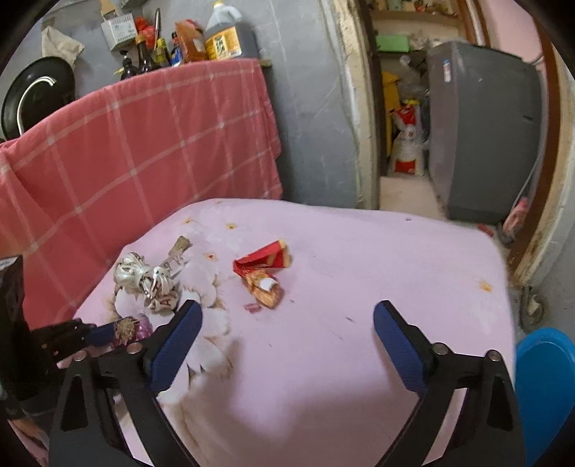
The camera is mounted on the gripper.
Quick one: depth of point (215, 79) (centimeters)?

33.0

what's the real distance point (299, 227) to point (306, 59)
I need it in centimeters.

49.6

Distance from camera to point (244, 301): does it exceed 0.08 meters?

yes

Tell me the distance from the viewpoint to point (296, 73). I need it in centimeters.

46.5

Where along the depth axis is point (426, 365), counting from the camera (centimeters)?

5.6

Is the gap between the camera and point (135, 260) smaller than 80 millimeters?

no

